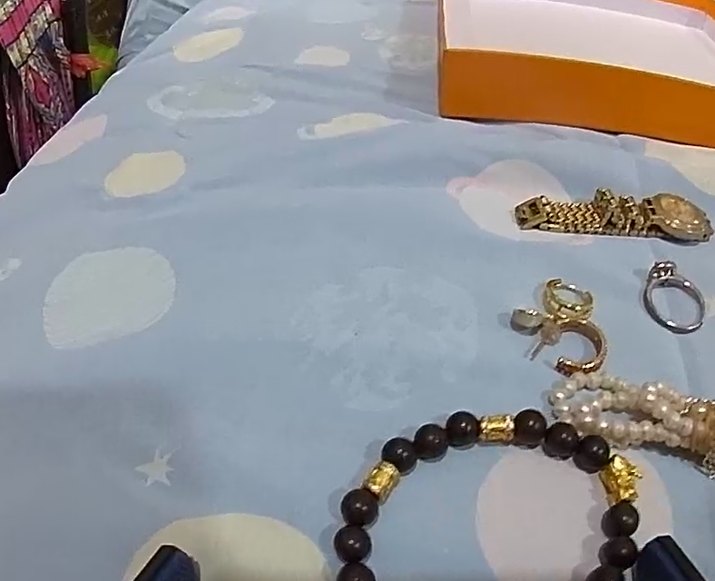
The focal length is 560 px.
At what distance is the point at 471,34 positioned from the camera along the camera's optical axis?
29.8cm

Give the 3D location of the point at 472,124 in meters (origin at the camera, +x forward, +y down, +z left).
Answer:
(0.220, -0.069, -0.046)

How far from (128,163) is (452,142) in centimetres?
13.7

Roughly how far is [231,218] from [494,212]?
0.292 feet

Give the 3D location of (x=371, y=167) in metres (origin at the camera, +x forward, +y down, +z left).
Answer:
(0.204, -0.046, -0.005)

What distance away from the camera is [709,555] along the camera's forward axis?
0.318ft

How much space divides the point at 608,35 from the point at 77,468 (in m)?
0.363

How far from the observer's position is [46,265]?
0.187 m

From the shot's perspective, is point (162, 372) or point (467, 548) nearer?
point (467, 548)

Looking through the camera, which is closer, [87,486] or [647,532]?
[647,532]

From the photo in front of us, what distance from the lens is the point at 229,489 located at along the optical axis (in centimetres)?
12.2

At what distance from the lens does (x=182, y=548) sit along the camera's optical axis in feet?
0.367

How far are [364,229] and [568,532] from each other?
112mm

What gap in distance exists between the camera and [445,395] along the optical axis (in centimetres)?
13.5

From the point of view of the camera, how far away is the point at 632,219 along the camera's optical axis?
175 mm

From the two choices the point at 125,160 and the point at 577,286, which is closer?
the point at 577,286

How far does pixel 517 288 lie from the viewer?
0.518 ft

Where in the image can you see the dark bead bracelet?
[482,538]

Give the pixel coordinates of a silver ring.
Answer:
(674, 309)
